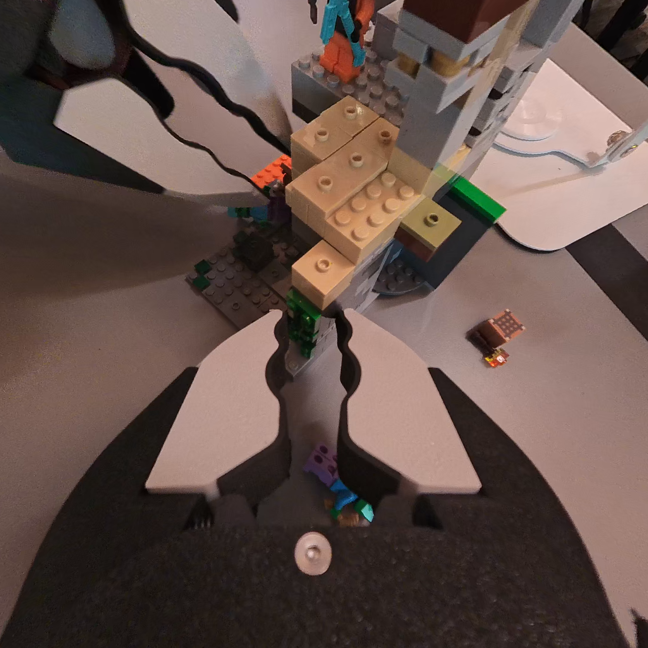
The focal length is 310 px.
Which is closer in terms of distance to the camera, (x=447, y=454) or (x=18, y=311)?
(x=447, y=454)

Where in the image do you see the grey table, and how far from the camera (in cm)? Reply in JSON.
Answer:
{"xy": [554, 427], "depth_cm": 18.2}

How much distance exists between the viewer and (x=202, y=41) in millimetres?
123

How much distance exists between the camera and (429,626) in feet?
0.14

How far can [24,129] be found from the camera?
10.9 centimetres

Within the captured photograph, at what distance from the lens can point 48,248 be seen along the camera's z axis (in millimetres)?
201

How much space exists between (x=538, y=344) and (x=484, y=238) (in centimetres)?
8.1

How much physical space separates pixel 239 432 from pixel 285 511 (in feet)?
0.35

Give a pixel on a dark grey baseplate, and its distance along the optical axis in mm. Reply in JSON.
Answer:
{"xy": [231, 285], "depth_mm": 198}

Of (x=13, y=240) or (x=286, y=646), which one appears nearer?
(x=286, y=646)

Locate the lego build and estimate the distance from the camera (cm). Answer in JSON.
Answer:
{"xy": [355, 199], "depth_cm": 10.6}

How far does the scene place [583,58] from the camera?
0.32 metres

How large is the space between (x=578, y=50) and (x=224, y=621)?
19.29 inches

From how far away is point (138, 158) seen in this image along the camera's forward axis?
129mm

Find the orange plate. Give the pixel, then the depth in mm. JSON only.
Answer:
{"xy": [271, 172], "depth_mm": 234}

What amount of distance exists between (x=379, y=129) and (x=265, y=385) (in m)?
0.10

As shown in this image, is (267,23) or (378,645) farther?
(267,23)

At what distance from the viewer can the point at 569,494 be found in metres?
0.17

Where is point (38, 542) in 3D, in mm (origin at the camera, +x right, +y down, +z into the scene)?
(-137, 105, 141)

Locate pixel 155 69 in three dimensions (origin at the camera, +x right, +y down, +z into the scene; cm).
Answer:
(-14.5, -21.8, 27.1)

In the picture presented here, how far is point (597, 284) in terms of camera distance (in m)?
0.22

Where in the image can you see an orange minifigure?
(339, 33)
